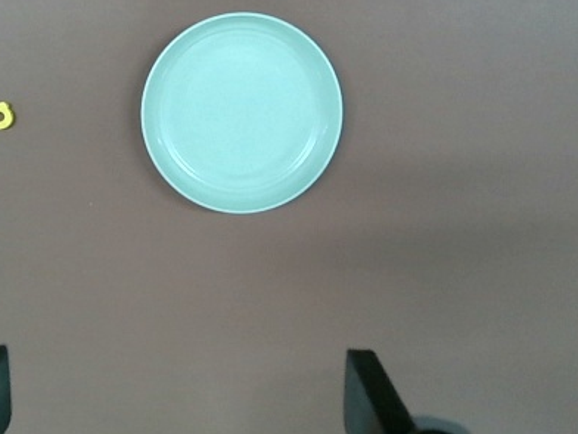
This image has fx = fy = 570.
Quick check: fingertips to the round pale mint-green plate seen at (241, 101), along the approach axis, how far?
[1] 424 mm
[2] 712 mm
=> 1
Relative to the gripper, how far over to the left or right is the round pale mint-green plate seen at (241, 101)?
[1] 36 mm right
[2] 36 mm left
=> 1
